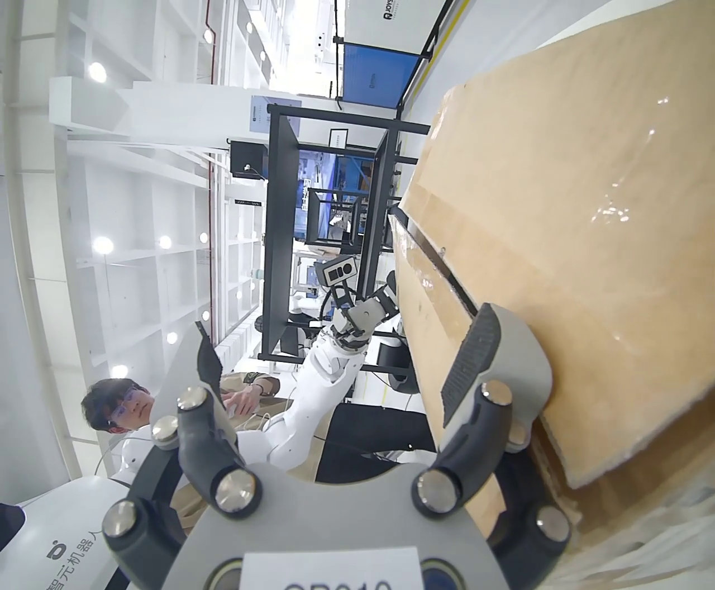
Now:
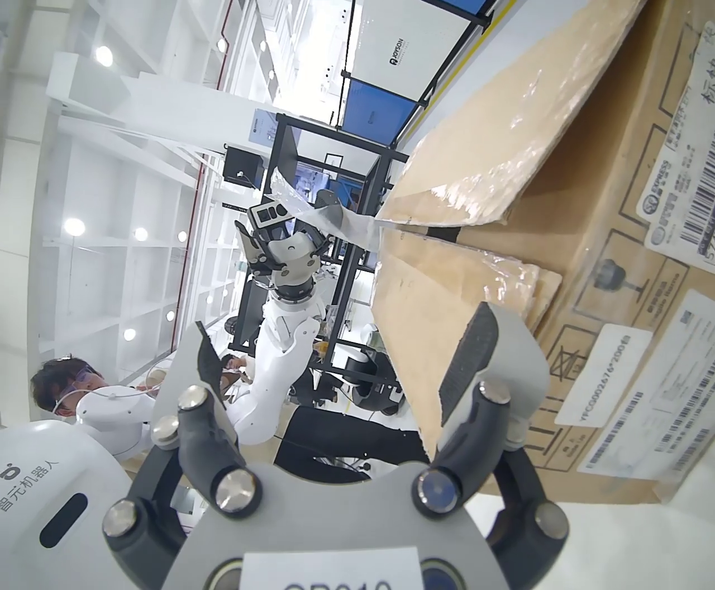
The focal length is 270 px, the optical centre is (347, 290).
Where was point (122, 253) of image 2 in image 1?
[151, 263]
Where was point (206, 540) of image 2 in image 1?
on the gripper
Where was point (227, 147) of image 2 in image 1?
[230, 142]
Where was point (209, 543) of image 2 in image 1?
on the gripper
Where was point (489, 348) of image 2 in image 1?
on the gripper
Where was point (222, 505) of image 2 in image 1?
on the gripper
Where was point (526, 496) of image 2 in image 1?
on the gripper
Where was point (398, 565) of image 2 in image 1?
on the gripper
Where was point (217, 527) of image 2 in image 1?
on the gripper
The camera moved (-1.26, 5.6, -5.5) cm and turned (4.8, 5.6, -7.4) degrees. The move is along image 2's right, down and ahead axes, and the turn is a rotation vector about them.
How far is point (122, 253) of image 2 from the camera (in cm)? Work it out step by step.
Same point in image 1: (151, 263)
Lens distortion: small
Corrected for the turn = (151, 263) rotated by (-4.8, -5.6, 7.4) degrees = (114, 256)
Shift in x = 114 - 122 = -8 px, too small to triangulate
Depth ~ 412.5 cm
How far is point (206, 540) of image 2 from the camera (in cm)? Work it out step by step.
Same point in image 1: it moves with the camera, so can't triangulate
Depth ~ 5.1 cm
